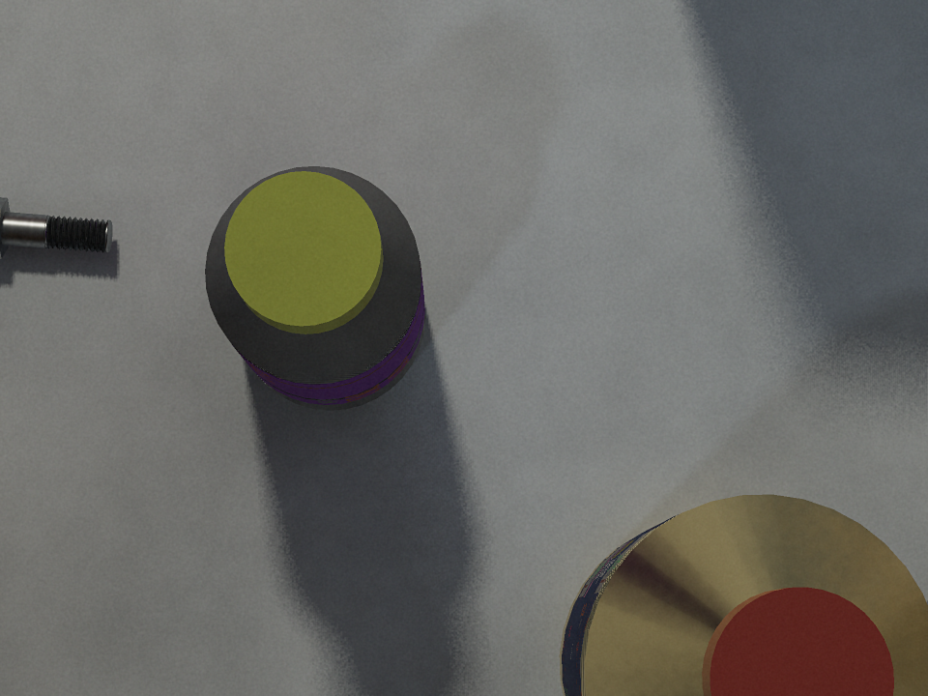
Is the bottle located at [318, 286] nearer than 1100 mm to the camera or not? (yes/no)
Answer: yes
Give me the depth of the spot at pixel [897, 473]. Reply in plain English.
Answer: The spot at pixel [897, 473] appears at a camera distance of 561 mm.
Report the depth value at the bolt located at [52, 231]. Reply in plain English.
Answer: The z-distance from the camera to the bolt located at [52, 231] is 559 mm.
For this image, determine the depth of the spot at pixel [783, 552]. Reply in plain English.
Answer: Looking through the camera, the spot at pixel [783, 552] is about 427 mm away.
Determine whether the spot at pixel [262, 304] is positioned at a distance of less than 200 mm from the camera. (yes/no)
Answer: no
